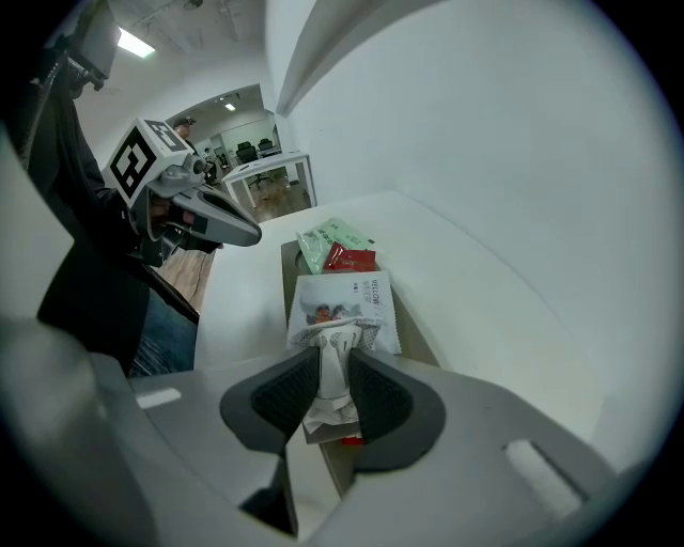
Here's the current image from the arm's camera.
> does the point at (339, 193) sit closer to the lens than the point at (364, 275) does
No.
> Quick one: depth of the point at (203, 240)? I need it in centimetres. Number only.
17.7
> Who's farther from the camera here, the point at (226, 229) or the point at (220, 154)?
point at (220, 154)
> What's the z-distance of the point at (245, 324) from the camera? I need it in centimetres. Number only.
22.6
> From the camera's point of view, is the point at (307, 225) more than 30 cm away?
Yes.
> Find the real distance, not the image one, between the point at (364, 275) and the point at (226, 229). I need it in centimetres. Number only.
15.8
